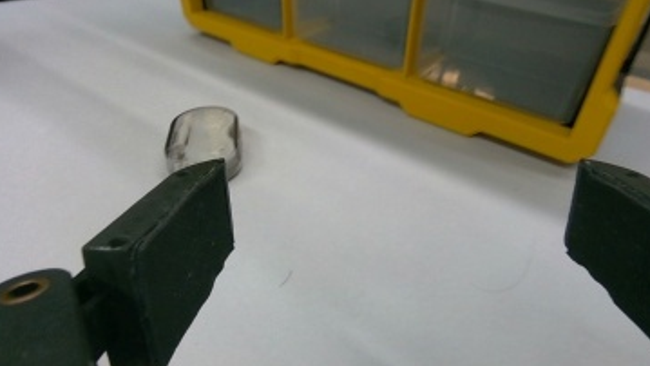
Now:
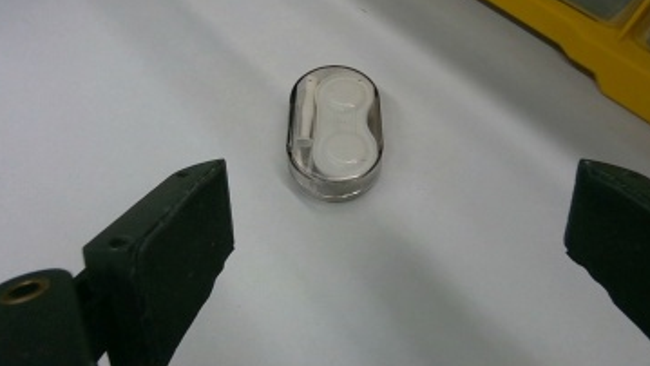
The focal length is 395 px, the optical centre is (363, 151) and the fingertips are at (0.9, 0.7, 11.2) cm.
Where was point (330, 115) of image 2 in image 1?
[201, 132]
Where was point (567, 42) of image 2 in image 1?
[377, 86]
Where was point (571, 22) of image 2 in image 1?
[375, 73]
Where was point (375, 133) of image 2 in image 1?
[233, 137]
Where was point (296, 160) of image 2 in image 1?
[172, 158]
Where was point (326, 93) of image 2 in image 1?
[199, 121]
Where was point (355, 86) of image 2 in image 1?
[220, 115]
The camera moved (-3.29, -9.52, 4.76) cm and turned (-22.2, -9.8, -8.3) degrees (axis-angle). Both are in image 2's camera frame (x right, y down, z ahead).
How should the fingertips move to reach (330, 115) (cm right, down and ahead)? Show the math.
In image 1: (201, 132)
Lens distortion: small
With the camera's turn undone = (201, 132) rotated by (22.2, 9.8, 8.3) degrees = (279, -48)
Shift in y = -48 - 115 = -163 px
Pixels from centre = -48 - 151 = -199 px
Depth = (focal length · move down - pixels from centre · move ahead) / shift = (395 · (-9.52) - (-199) · 4.76) / (-163) = (-3760.4 - (-947.24)) / (-163) = -2813.16 / (-163) = 17.3 cm
Right of the camera = (x - centre x) · depth / focal length = (330 - 363) · 17.3 / 395 = -1.4 cm
Down from the camera = (y - centre y) · depth / focal length = (115 - 151) · 17.3 / 395 = -1.6 cm
Offset = (right, down, depth) - fingertips = (-1.4, -1.6, 17.3) - (0.9, 0.7, 11.2) = (-2.3, -2.3, 6.1) cm
Between the fingers? no
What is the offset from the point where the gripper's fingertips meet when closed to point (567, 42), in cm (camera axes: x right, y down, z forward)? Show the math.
In image 1: (377, 86)
Lens distortion: small
With the camera's turn undone = (377, 86) rotated by (22.2, 9.8, 8.3) degrees = (478, -87)
Shift in y = -87 - 42 = -129 px
Pixels from centre = -87 - 151 = -238 px
Depth = (focal length · move down - pixels from centre · move ahead) / shift = (395 · (-9.52) - (-238) · 4.76) / (-129) = (-3760.4 - (-1132.88)) / (-129) = -2627.52 / (-129) = 20.4 cm
Right of the camera = (x - centre x) · depth / focal length = (567 - 363) · 20.4 / 395 = 10.5 cm
Down from the camera = (y - centre y) · depth / focal length = (42 - 151) · 20.4 / 395 = -5.6 cm
Offset = (right, down, depth) - fingertips = (10.5, -5.6, 20.4) - (0.9, 0.7, 11.2) = (9.6, -6.3, 9.2) cm
Between the fingers? no
